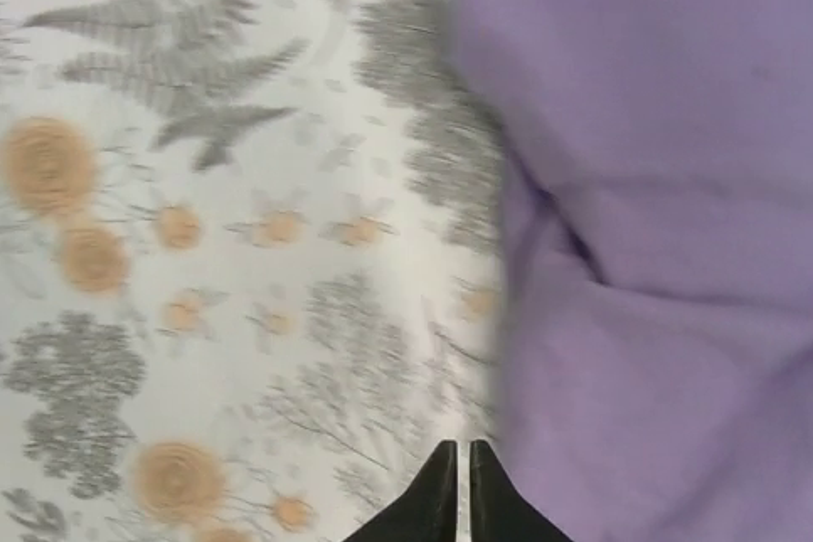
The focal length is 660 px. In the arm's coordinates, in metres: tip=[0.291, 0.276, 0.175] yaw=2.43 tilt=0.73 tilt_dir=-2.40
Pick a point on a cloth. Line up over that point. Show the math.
Cloth: at (731, 177)
Spot straight below the gripper: (431, 360)
Gap right in the picture ≈ 0.115 m
Gap up in the picture ≈ 0.077 m
Picture right, in the arm's axes = (cos(yaw), sin(yaw)) = (cos(2.43), sin(2.43)) = (-0.757, 0.653)
Picture up, in the arm's axes = (-sin(yaw), cos(yaw)) = (-0.653, -0.757)
Move = gap right × picture right + gap up × picture up = 0.115 × (-0.757, 0.653) + 0.077 × (-0.653, -0.757) = (-0.137, 0.017) m
Goal = tip + move = (0.291, 0.276) + (-0.137, 0.017) = (0.154, 0.293) m
Distance to move = √((-0.137)² + 0.017²) = 0.138 m
Lined up before moving (within 0.02 m)? 0.138 ≥ 0.02, so no
